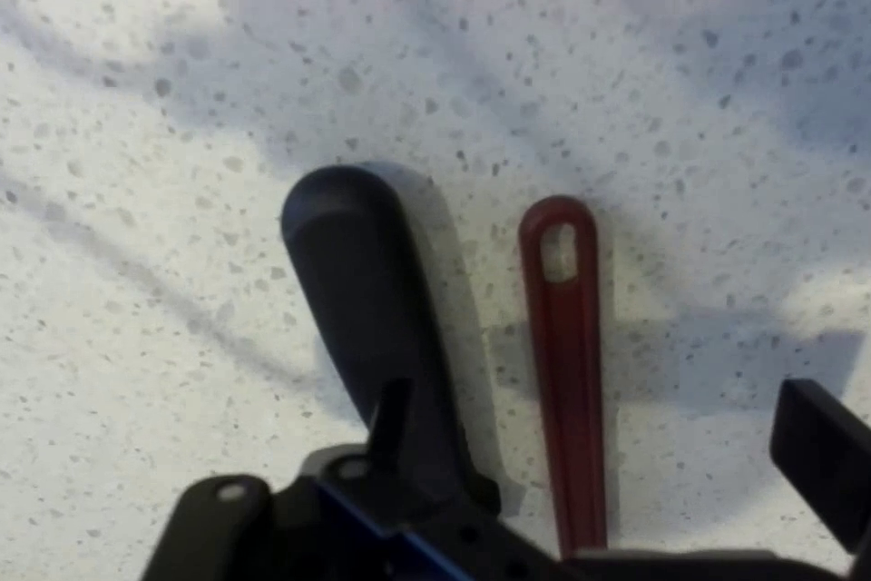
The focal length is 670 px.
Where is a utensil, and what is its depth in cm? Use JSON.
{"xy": [562, 390], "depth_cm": 19.2}
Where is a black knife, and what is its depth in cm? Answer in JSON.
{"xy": [366, 290], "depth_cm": 15.6}
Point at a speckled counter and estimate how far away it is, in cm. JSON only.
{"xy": [80, 390], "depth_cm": 19.4}
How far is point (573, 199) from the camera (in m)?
0.165
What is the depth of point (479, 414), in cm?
20.6
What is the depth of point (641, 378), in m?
0.200
